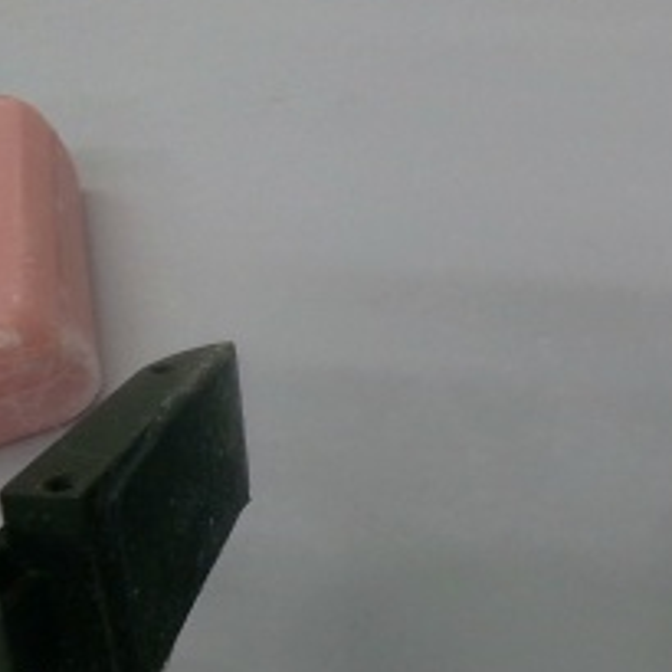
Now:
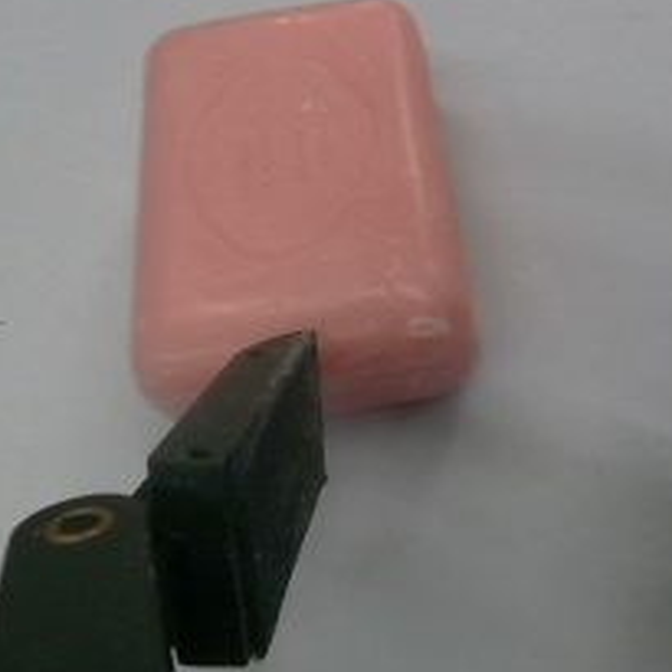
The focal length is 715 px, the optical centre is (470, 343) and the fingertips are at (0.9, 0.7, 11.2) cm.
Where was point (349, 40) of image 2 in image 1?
out of view
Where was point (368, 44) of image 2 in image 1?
out of view
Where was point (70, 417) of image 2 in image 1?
out of view
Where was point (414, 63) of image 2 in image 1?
[29, 141]
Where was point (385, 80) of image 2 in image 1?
out of view
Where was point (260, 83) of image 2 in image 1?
out of view
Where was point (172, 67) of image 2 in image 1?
out of view
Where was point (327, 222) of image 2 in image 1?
out of view
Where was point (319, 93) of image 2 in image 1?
out of view
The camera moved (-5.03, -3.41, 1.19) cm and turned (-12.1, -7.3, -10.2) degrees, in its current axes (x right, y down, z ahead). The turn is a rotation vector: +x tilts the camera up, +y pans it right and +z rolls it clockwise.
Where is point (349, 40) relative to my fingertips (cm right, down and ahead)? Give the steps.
Match in image 1: out of view, so can't triangulate
Depth ≈ 12.5 cm
Right of the camera = (x − centre x) × depth / focal length = (349 − 470) × 12.5 / 715 = -2.1 cm
Down from the camera = (y − centre y) × depth / focal length = (40 − 343) × 12.5 / 715 = -5.3 cm
From the fingertips = (right, down, depth) − fingertips = (-2.1, -5.3, 12.5) − (0.9, 0.7, 11.2) = (-3.0, -6.0, 1.3) cm
Would the fingertips close on that exact spot? no
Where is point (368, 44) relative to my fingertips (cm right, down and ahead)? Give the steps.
Match in image 1: out of view, so can't triangulate
Depth ≈ 12.5 cm
Right of the camera = (x − centre x) × depth / focal length = (368 − 470) × 12.5 / 715 = -1.8 cm
Down from the camera = (y − centre y) × depth / focal length = (44 − 343) × 12.5 / 715 = -5.2 cm
From the fingertips = (right, down, depth) − fingertips = (-1.8, -5.2, 12.5) − (0.9, 0.7, 11.2) = (-2.7, -5.9, 1.3) cm
Would the fingertips close on that exact spot? no
